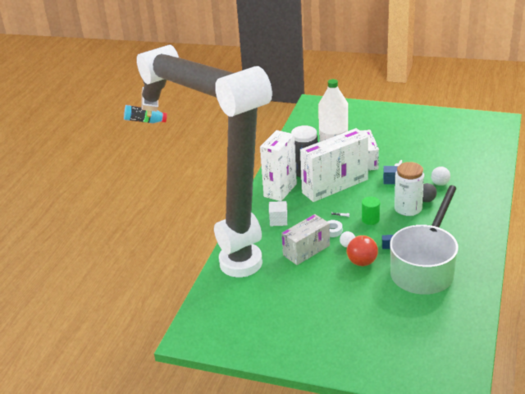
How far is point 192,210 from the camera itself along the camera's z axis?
12.707ft

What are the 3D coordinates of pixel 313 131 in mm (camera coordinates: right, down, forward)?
(158, -200, 2470)

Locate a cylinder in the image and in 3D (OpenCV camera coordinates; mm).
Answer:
(370, 210), at (305, 38, 2275)

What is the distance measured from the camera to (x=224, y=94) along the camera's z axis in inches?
70.17

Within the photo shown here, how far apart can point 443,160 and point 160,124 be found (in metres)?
2.358

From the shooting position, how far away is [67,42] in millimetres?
5640

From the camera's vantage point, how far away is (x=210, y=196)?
12.995 feet

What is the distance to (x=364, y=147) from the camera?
95.29 inches

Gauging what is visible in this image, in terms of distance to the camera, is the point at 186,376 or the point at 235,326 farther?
the point at 186,376

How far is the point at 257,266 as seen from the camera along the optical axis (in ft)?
7.085

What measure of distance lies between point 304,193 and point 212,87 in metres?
0.666

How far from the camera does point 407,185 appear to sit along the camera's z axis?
2263mm

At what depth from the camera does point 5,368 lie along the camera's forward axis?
3093 mm

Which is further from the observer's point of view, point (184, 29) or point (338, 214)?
point (184, 29)

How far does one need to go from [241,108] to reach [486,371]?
2.671 feet

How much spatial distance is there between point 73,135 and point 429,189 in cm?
271.5

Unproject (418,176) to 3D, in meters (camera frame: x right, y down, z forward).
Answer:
(0.439, -0.056, 2.256)

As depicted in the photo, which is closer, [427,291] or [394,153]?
[427,291]
